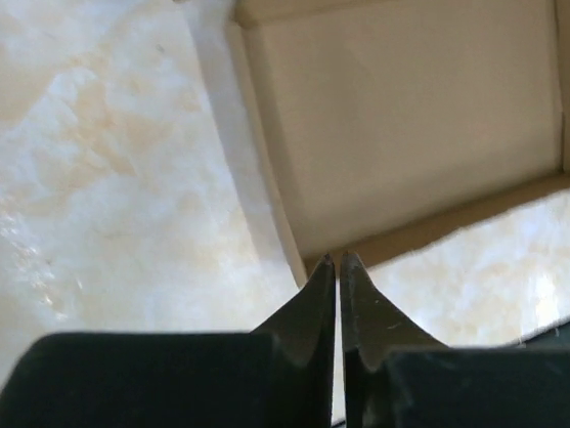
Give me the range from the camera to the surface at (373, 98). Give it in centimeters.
It's roughly 23.8 centimeters from the lens.
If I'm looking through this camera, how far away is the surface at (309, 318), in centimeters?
Estimated at 9.2 centimeters.
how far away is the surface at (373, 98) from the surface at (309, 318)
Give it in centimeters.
They're about 17.5 centimeters apart.
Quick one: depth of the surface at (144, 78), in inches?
About 8.5 inches from the camera.
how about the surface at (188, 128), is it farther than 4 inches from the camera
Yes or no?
Yes.
